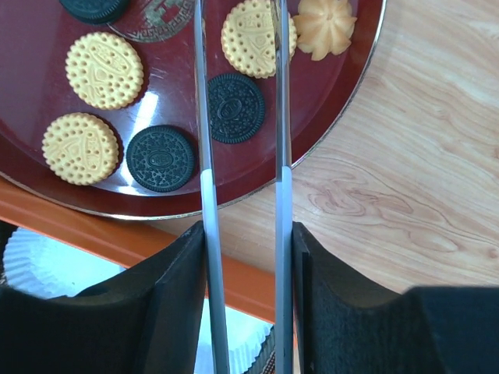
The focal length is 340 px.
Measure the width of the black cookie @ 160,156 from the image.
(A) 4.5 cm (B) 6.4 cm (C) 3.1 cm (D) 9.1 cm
(A)
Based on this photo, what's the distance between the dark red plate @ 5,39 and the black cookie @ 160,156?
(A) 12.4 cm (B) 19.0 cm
(A)
